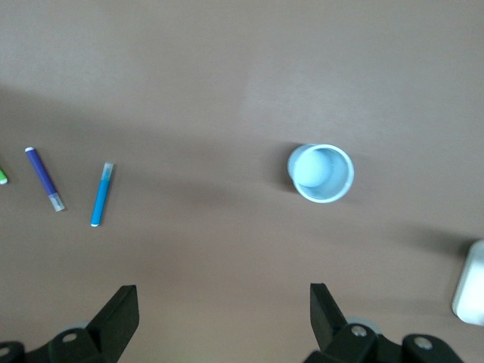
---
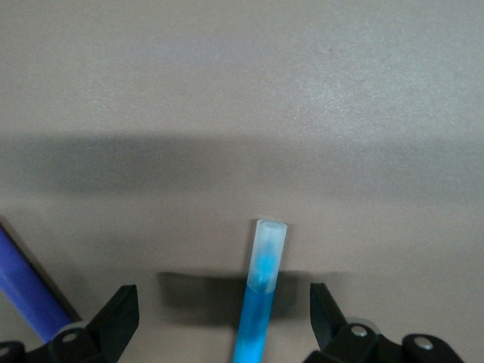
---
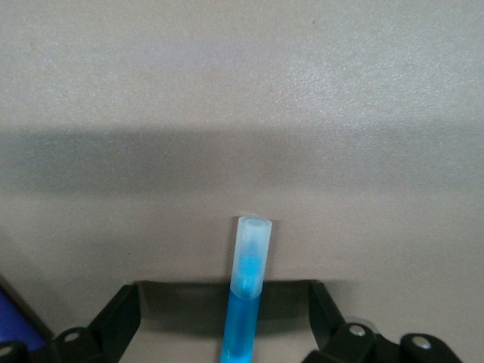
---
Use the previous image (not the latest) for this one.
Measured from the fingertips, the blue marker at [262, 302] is 2.4 centimetres away.
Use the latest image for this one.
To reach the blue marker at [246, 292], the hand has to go right.
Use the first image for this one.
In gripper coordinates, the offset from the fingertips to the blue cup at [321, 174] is 15.5 centimetres right, 3.2 centimetres up and 37.4 centimetres forward.
